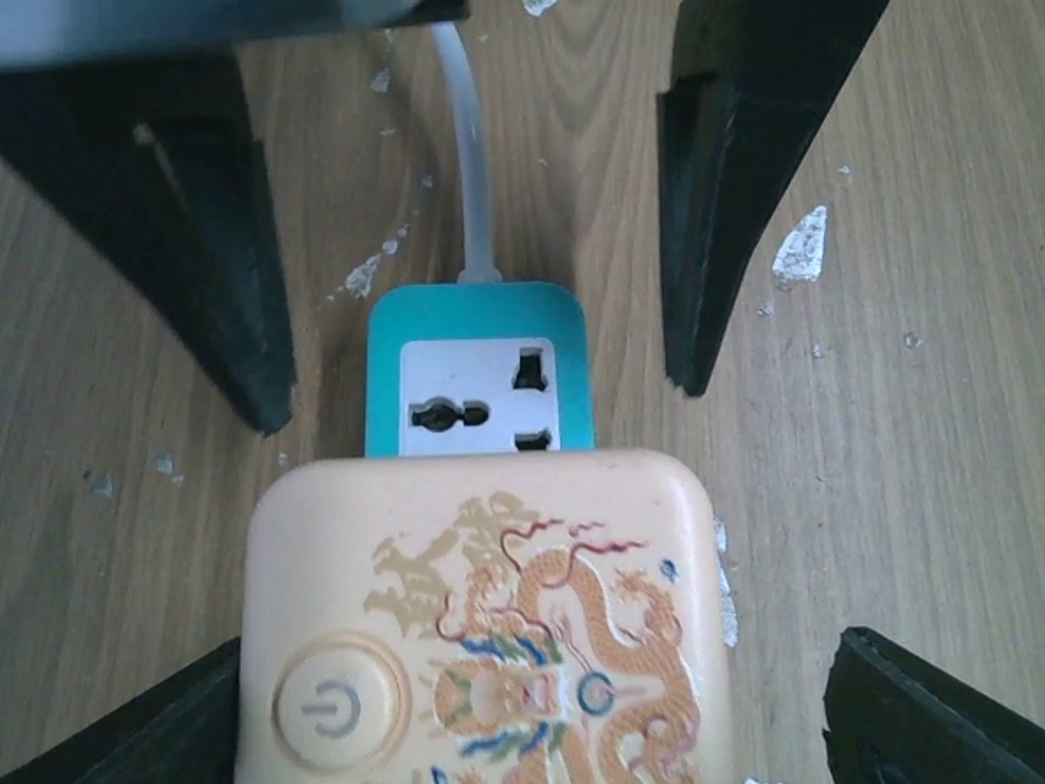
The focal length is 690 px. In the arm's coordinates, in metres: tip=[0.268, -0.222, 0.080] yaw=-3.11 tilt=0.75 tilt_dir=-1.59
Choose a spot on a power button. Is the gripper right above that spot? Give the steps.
Power button: at (343, 695)
Going straight down, the gripper lands at: (554, 676)
Gap right in the image ≈ -0.023 m
Gap up in the image ≈ 0.000 m
Image right, in the arm's axes = (cos(yaw), sin(yaw)) = (cos(-3.11), sin(-3.11)) = (-1.000, -0.032)
Image up, in the arm's axes = (-sin(yaw), cos(yaw)) = (0.032, -1.000)
Move = gap right × image right + gap up × image up = -0.023 × (-1.000, -0.032) + 0.000 × (0.032, -1.000) = (0.023, 0.001) m
Goal = tip + move = (0.268, -0.222) + (0.023, 0.001) = (0.291, -0.221) m
Distance to move = √(0.023² + 0.001²) = 0.023 m
Lined up (within 0.02 m)? 0.023 ≥ 0.02, so no
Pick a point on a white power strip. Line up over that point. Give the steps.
White power strip: at (475, 396)
Going straight down, the gripper lands at: (554, 676)
Gap right in the image ≈ -0.014 m
Gap up in the image ≈ 0.056 m
Image right, in the arm's axes = (cos(yaw), sin(yaw)) = (cos(-3.11), sin(-3.11)) = (-1.000, -0.032)
Image up, in the arm's axes = (-sin(yaw), cos(yaw)) = (0.032, -1.000)
Move = gap right × image right + gap up × image up = -0.014 × (-1.000, -0.032) + 0.056 × (0.032, -1.000) = (0.016, -0.056) m
Goal = tip + move = (0.268, -0.222) + (0.016, -0.056) = (0.284, -0.278) m
Distance to move = √(0.016² + (-0.056)²) = 0.058 m
Already lined up (within 0.02 m)? 0.058 ≥ 0.02, so no
